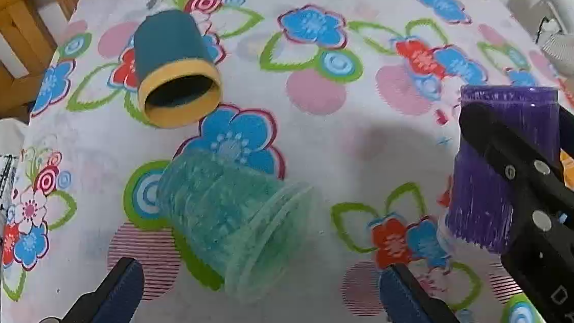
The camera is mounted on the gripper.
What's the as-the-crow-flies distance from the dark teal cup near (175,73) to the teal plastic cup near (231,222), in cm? 12.3 cm
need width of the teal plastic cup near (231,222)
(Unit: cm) 5.8 cm
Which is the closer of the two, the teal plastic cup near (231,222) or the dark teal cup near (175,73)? The teal plastic cup
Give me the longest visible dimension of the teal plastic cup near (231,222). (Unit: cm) 9.9 cm
